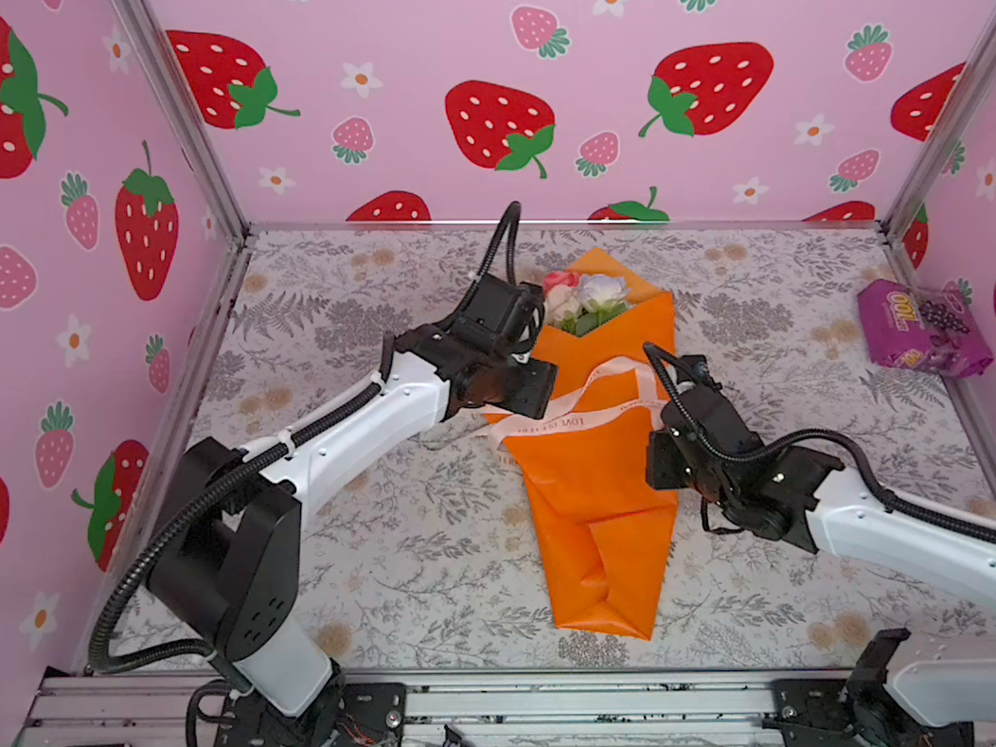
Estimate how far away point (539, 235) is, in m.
1.23
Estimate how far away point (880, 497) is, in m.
0.55
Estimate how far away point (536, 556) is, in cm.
86.7
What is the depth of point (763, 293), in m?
1.15
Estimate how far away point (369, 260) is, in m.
1.20
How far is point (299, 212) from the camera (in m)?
1.25
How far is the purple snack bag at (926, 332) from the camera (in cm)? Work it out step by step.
Endpoints: (925, 375), (927, 290)
Real span ≈ 13.1 cm
Span in the image = √((927 - 925)² + (375 - 290)²) = 85 px
Focal length ≈ 690 px
Distance = focal length · real span / span in the image = 690 · 13.1 / 85 = 106.3 cm
